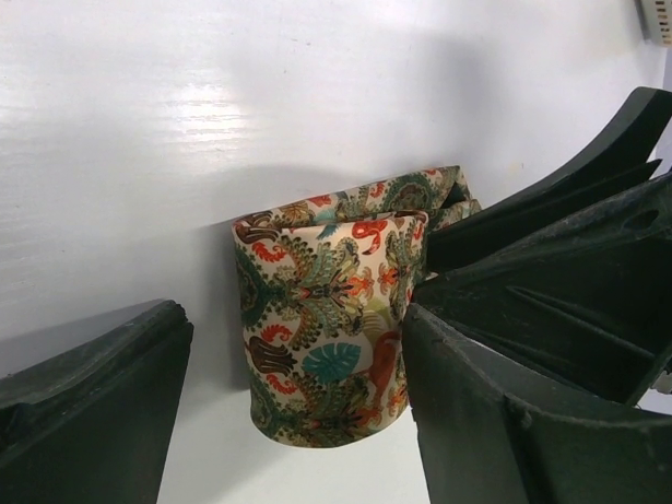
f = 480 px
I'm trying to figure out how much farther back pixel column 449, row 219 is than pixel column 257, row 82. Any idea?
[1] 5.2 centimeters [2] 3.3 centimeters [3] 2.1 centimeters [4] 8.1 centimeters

4

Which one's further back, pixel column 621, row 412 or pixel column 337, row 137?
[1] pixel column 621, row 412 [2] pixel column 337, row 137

2

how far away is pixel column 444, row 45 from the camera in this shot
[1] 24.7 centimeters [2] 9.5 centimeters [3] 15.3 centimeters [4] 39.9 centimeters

1

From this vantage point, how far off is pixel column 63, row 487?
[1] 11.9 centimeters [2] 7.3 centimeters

2

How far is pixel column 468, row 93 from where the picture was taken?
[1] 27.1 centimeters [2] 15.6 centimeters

1

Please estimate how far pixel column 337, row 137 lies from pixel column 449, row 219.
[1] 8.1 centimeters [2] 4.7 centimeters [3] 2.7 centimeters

1

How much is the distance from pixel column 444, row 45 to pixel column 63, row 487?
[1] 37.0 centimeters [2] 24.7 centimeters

2

